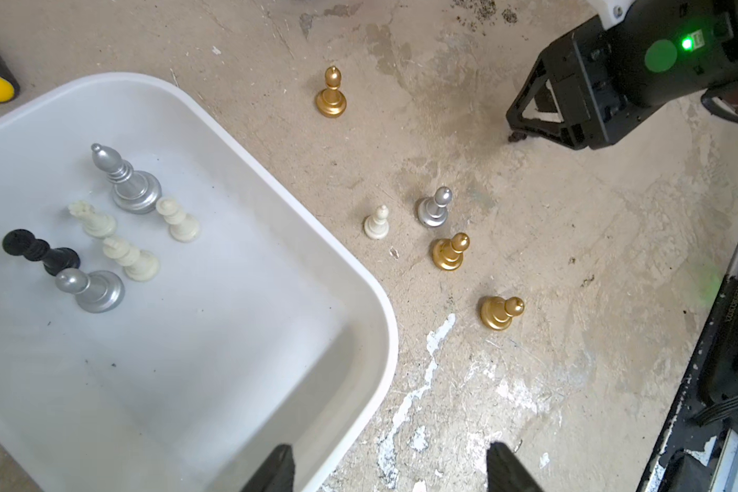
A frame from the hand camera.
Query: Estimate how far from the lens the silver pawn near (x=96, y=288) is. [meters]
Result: About 0.22 m.
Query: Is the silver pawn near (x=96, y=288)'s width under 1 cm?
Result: No.
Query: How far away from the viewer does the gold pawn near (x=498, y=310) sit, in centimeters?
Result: About 27 cm from the camera.
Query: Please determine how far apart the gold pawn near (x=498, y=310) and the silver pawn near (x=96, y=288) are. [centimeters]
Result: Somewhere around 27 cm.
